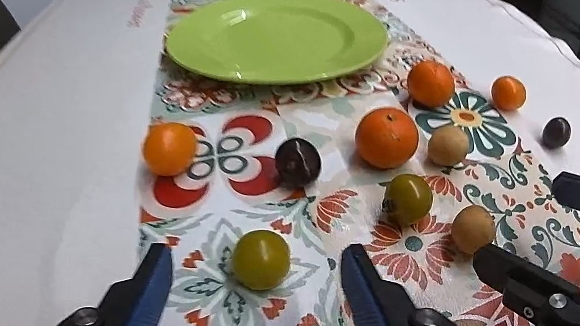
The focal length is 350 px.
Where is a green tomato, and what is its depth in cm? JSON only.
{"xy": [261, 257], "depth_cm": 15.2}
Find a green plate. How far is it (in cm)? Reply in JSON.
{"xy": [255, 38], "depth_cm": 34.3}
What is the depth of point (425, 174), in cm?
20.7
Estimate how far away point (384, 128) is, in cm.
19.5
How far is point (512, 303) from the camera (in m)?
0.093
